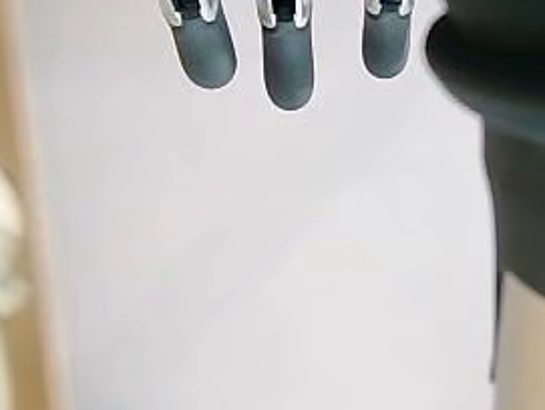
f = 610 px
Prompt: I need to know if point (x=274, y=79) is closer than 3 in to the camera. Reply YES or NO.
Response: NO

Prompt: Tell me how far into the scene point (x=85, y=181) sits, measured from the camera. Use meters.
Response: 0.187

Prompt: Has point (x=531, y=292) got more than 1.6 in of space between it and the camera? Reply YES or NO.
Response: YES

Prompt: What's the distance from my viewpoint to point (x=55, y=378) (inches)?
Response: 5.9

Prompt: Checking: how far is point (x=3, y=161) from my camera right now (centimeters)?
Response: 14.1

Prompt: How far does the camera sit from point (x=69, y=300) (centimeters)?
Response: 18.8

